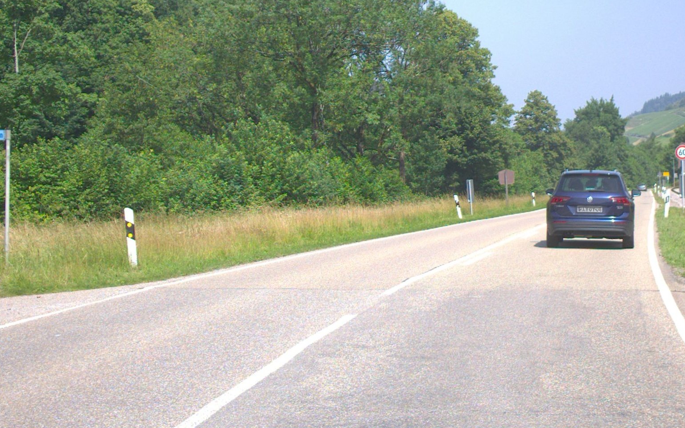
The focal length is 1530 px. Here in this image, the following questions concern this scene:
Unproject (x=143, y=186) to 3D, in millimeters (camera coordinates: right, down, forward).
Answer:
(-7917, -1107, 60983)

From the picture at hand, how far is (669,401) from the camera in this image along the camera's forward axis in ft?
35.7

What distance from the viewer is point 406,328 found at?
1598cm

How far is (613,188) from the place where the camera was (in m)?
30.5

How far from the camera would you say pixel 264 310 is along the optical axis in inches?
714

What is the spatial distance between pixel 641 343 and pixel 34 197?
1839 inches

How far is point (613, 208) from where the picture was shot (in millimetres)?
30380

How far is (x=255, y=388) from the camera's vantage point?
37.6ft

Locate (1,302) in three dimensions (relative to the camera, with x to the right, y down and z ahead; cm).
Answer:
(-467, 120, 2103)

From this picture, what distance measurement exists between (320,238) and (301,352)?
22.4 m

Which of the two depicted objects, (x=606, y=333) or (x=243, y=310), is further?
(x=243, y=310)

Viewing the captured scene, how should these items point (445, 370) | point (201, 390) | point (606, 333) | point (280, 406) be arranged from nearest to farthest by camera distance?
point (280, 406), point (201, 390), point (445, 370), point (606, 333)

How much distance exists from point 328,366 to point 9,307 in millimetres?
8305

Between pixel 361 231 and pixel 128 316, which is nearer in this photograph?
pixel 128 316

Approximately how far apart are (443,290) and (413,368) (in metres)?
7.95

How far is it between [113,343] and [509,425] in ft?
19.9

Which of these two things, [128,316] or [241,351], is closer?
[241,351]

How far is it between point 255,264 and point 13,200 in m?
29.8

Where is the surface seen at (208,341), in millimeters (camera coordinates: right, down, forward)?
(-1295, 1227, 14879)

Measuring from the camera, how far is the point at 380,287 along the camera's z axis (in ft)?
70.3

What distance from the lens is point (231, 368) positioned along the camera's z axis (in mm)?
12804

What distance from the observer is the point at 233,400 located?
1087cm

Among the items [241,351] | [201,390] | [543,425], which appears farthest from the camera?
[241,351]
